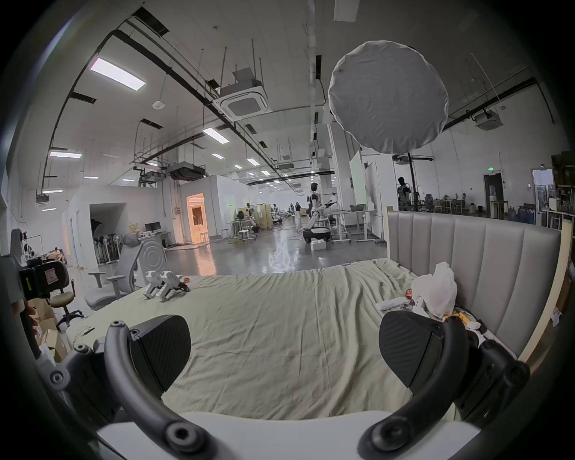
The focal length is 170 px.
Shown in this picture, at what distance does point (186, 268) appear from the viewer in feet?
11.335

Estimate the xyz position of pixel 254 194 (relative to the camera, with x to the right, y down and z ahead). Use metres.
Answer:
(-1.603, -1.745, 7.991)

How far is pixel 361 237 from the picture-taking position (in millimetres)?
4157

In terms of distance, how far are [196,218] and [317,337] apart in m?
8.113

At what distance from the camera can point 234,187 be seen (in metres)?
7.971

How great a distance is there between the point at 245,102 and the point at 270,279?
11.352 feet

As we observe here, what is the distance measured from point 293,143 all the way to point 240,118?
5.019 meters

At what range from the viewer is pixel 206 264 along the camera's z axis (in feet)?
11.939

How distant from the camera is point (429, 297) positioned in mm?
442

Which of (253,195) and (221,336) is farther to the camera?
(253,195)

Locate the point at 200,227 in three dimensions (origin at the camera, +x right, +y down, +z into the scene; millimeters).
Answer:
(-4050, -138, 7263)

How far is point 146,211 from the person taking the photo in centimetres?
583.8

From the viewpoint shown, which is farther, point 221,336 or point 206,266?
point 206,266

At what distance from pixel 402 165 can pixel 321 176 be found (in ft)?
14.729

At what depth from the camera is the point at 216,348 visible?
1.562ft

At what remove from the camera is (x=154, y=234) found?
2.357 metres

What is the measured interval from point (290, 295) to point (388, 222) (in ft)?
2.717

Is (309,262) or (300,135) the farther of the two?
(300,135)

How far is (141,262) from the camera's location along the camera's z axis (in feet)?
6.631

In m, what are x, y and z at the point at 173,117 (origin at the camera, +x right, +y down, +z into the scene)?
(-4.362, -4.314, 4.594)

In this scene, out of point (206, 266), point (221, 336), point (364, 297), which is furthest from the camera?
point (206, 266)

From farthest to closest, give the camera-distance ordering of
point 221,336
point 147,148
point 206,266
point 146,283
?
point 147,148 → point 206,266 → point 146,283 → point 221,336

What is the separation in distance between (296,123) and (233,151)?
3265mm
